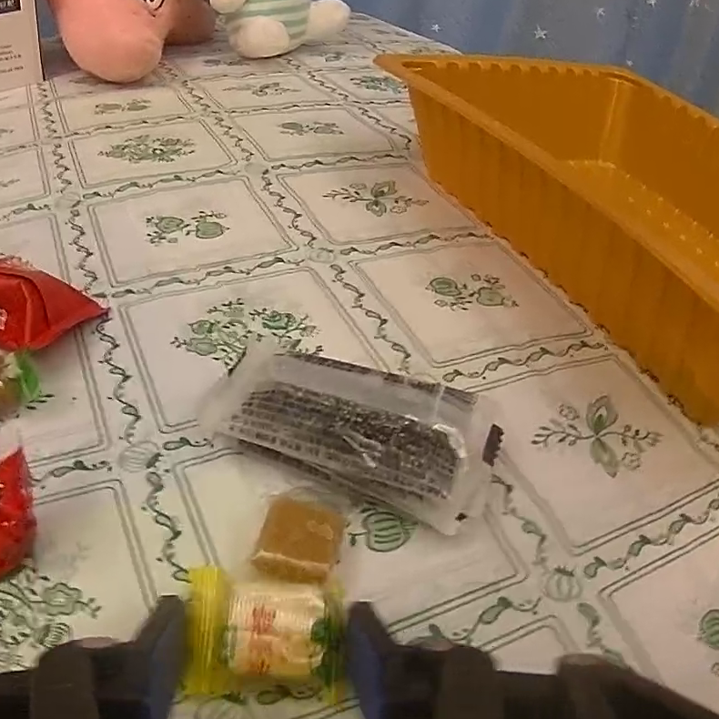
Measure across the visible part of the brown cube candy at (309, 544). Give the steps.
Actual span ~ 2.2 cm
Edges: (260, 528), (339, 555)
Apparent span = sqrt((339 - 260)**2 + (555 - 528)**2) = 83 px
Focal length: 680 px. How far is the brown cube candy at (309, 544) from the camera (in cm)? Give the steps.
Distance from the camera = focal length * actual span / apparent span = 680 * 2.2 / 83 = 18.0 cm
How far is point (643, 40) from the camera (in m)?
0.728
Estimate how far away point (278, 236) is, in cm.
29.6
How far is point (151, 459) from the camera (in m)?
0.208
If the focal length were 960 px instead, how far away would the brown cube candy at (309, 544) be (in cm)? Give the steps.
Distance from the camera = focal length * actual span / apparent span = 960 * 2.2 / 83 = 25.4 cm
